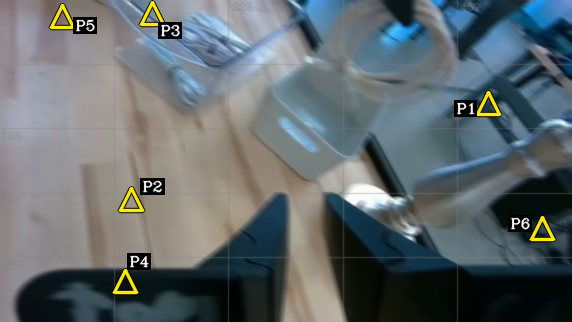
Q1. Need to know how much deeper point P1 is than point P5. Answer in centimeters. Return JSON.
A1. {"value_cm": 226.2}

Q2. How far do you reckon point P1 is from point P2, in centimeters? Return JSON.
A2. {"value_cm": 312.2}

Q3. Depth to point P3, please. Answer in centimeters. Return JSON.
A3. {"value_cm": 42.3}

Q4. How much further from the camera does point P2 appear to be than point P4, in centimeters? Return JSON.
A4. {"value_cm": 25.0}

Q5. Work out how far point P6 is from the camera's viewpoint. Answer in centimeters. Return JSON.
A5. {"value_cm": 237.6}

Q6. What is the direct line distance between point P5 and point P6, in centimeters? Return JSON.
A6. {"value_cm": 322.7}

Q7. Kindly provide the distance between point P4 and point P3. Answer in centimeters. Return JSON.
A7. {"value_cm": 48.2}

